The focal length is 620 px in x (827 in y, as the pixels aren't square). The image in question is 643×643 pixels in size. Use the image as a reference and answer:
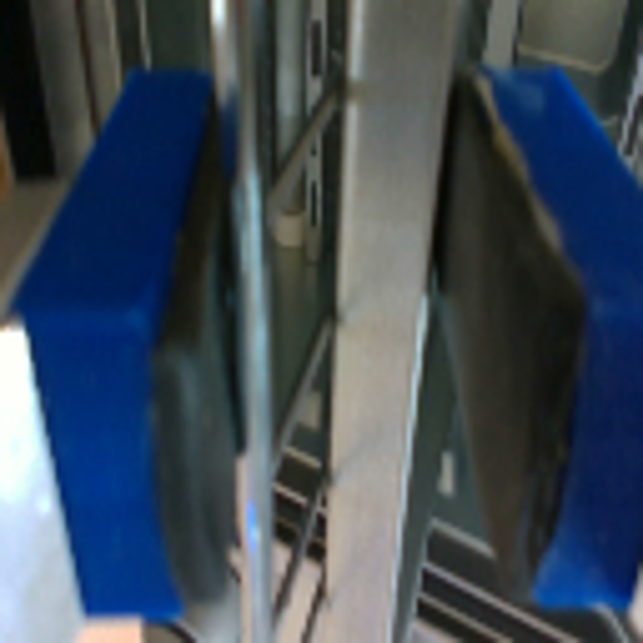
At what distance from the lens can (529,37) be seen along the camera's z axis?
14.04 inches

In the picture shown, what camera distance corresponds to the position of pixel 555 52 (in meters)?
0.353

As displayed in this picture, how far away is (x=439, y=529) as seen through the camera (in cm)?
19.6

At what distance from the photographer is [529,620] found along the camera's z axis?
0.600 feet
